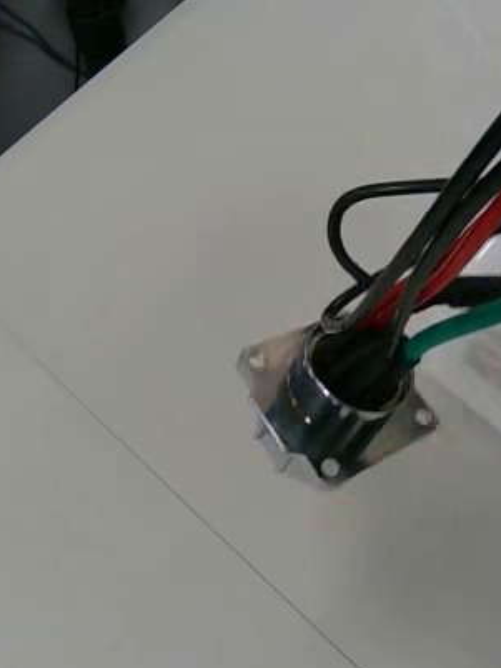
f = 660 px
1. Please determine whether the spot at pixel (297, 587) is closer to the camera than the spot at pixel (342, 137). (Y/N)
Y
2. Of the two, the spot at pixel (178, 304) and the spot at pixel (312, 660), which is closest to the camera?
That's the spot at pixel (312, 660).
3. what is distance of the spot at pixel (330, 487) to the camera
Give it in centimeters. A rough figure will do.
34 cm from the camera.
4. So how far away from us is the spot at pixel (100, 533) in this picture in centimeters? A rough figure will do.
Roughly 34 cm.
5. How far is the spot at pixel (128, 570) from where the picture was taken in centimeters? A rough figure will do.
Its depth is about 33 cm.
